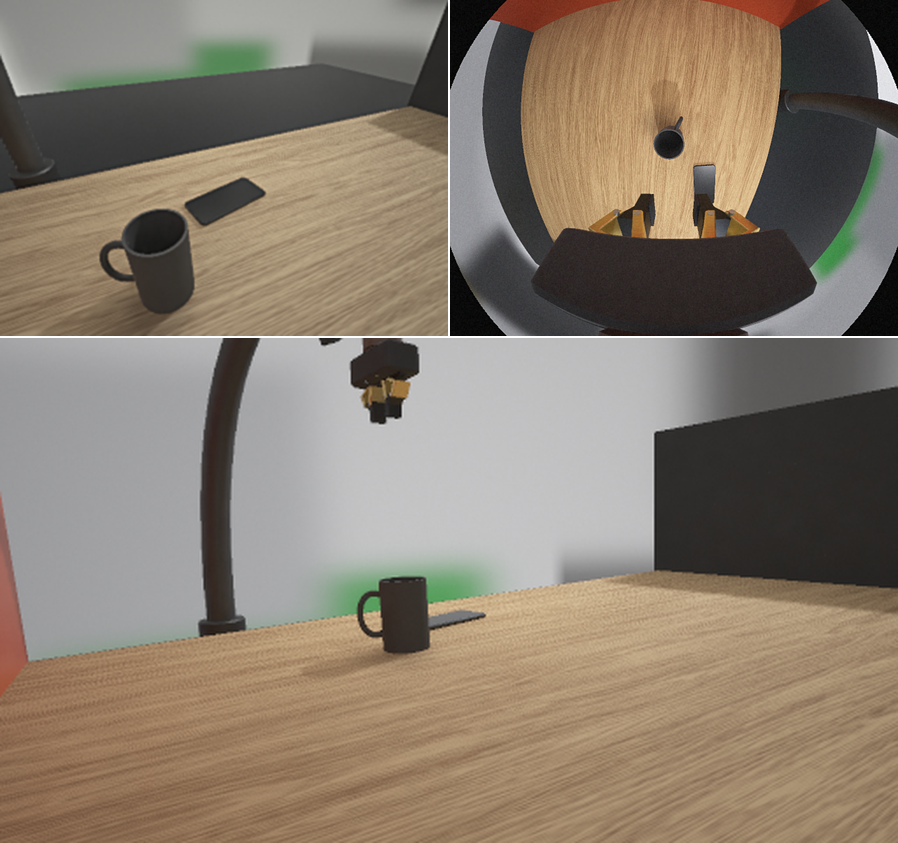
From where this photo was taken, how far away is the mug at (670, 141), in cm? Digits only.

45.2

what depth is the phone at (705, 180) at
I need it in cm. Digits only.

49.0

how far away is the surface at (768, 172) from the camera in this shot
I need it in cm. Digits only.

131.6

